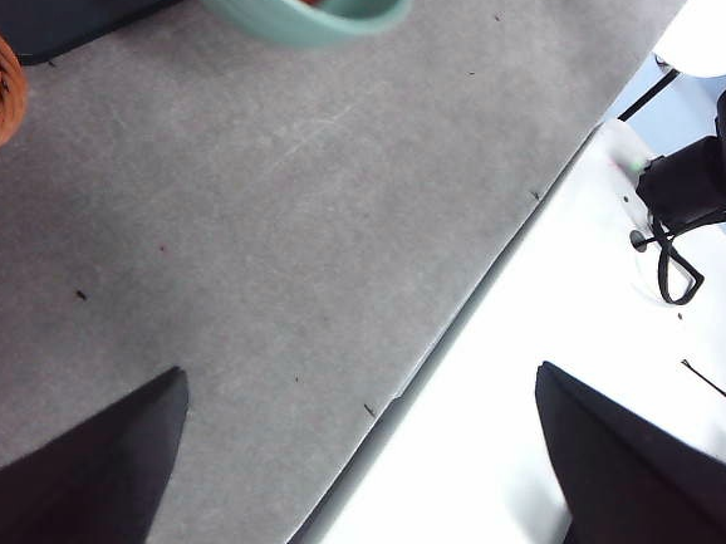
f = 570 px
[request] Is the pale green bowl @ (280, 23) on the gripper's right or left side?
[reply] left
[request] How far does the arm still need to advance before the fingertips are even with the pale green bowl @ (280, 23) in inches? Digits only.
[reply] 6.8
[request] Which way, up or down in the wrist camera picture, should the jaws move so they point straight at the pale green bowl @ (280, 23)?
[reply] up
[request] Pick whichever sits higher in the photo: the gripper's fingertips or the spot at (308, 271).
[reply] the spot at (308, 271)
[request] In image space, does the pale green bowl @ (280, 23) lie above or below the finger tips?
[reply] above
